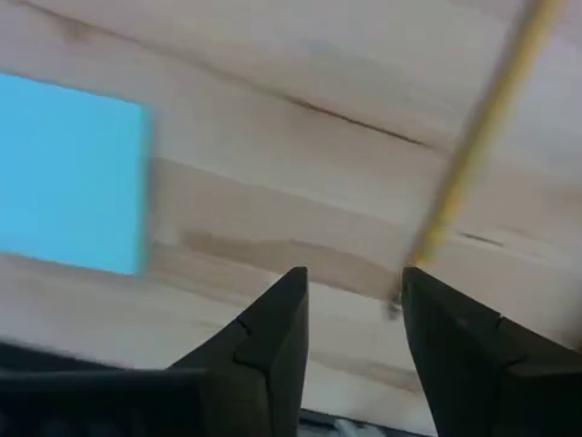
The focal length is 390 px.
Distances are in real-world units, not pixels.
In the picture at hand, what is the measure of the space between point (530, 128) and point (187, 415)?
6.38 inches

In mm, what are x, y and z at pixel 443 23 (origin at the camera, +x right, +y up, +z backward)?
(54, 69, -135)

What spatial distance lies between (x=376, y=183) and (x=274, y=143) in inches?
1.82

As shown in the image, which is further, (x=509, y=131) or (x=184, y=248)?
(x=184, y=248)

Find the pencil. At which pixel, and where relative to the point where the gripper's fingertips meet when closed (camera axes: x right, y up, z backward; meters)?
(483, 131), offset (0.056, 0.052, -0.043)

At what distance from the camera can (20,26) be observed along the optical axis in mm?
155

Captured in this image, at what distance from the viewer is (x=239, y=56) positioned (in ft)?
0.49

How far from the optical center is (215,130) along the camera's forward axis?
6.48 inches

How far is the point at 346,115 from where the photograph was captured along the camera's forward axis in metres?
0.15

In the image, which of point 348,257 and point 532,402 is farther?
point 348,257

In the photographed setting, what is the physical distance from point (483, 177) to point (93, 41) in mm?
162

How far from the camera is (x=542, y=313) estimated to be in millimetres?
192

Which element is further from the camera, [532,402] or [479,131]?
[479,131]

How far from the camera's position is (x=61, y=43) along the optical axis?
156 millimetres

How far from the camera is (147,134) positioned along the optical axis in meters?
0.17

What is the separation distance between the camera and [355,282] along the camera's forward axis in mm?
195

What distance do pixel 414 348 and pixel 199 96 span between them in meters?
0.12

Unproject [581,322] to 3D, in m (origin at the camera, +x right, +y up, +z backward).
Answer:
(0.151, -0.054, -0.192)
